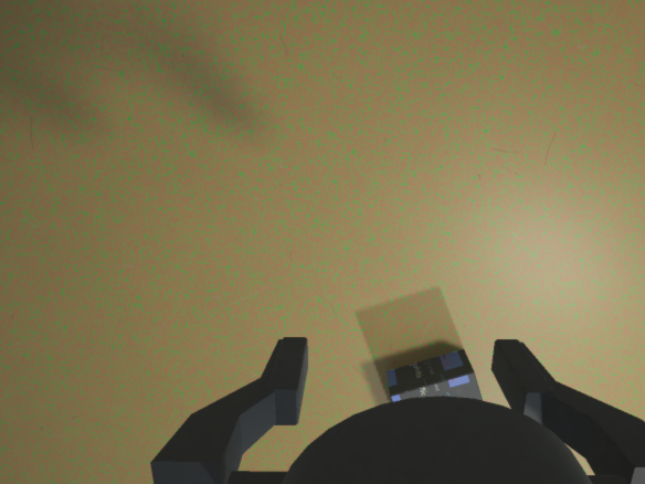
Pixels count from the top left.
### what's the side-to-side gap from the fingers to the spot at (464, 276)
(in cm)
6.6 cm to the right

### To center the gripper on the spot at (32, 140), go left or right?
left

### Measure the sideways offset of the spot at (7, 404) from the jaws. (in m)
0.313 m to the left

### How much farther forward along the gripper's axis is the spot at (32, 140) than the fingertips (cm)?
approx. 13.9 cm

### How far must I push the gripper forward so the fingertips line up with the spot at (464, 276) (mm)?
approx. 146 mm

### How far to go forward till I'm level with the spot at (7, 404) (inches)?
approx. 5.6 in

